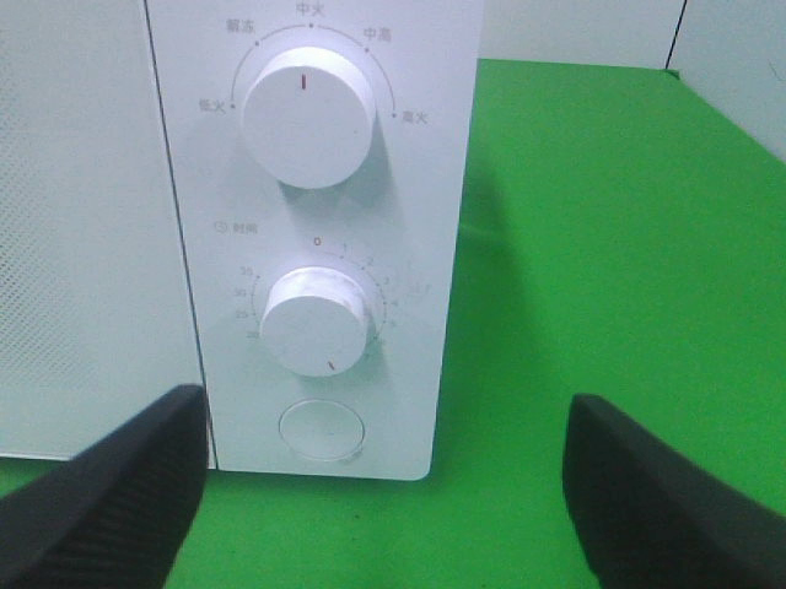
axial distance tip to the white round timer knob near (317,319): 3.3 inches
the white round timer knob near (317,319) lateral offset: left 0.9 inches
